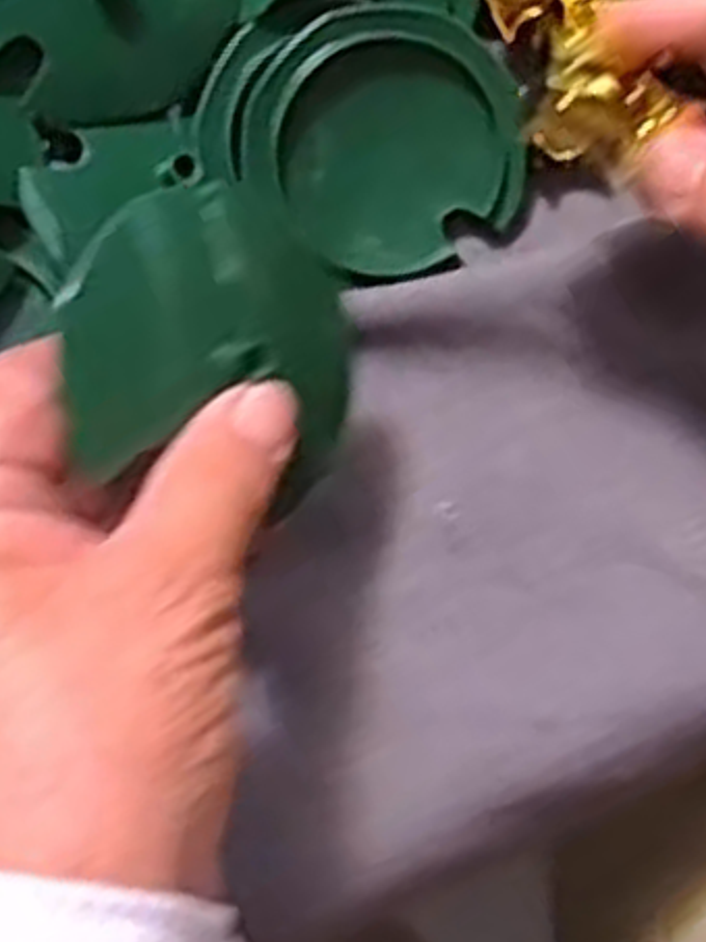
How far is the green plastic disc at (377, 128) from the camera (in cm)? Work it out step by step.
Edge pixels: (227, 150), (525, 150)
True size ≈ 7.9 cm
Size in pixels = 525 - 227 = 298 px
Focal length ≈ 1530 px
Distance = focal length × true size / size in pixels = 1530 × 7.9 / 298 = 40.6 cm
